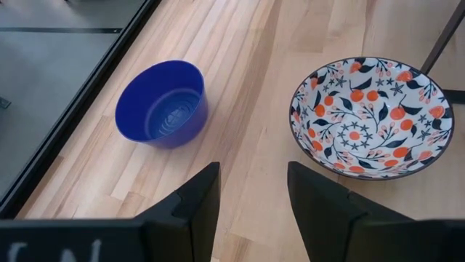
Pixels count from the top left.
required lateral move for the solid blue bowl at <162, 106>: Left.
gripper tip distance to the floral mini bowl at <372, 113>: 18 cm.
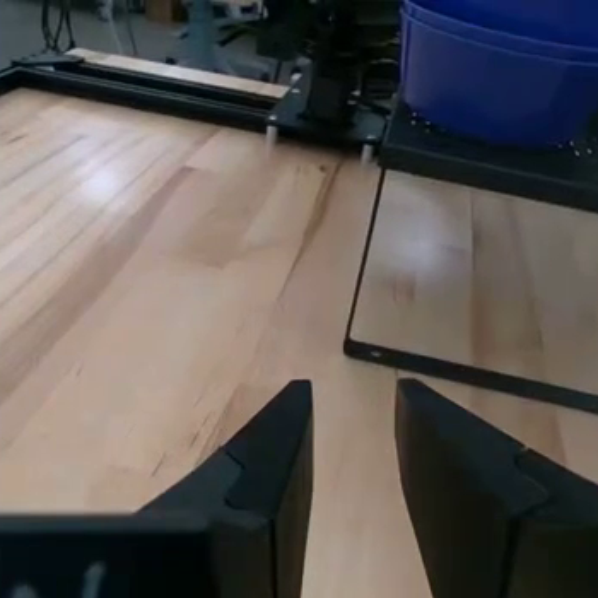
required lateral move for the solid blue bowl at <535, 24>: Right.
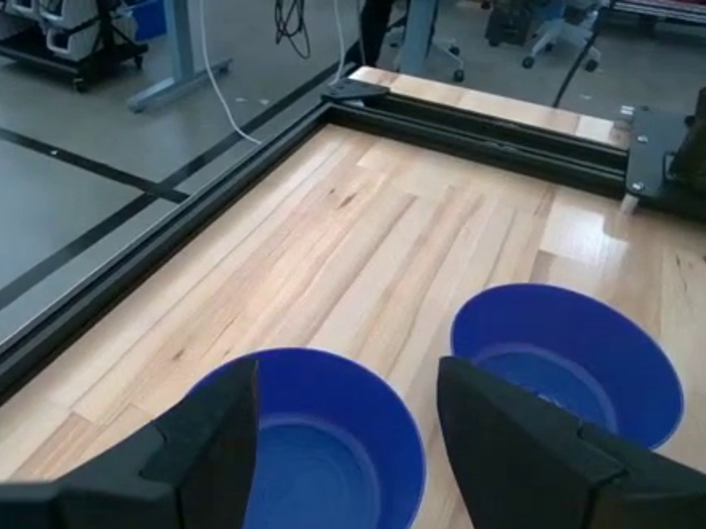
required lateral move for the blue bowl at <534, 332>: Right.
